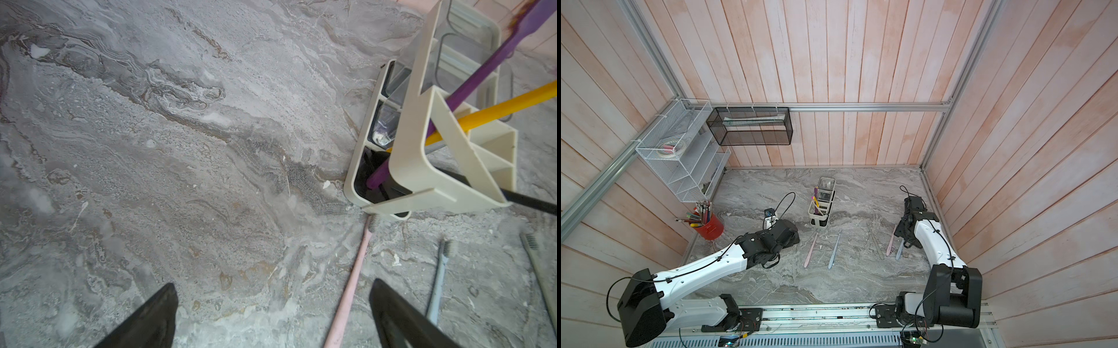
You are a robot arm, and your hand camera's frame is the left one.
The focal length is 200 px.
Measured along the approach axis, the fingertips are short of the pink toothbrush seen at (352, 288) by 7.6 cm.
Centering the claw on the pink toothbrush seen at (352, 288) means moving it 8.6 cm right and 10.9 cm down.
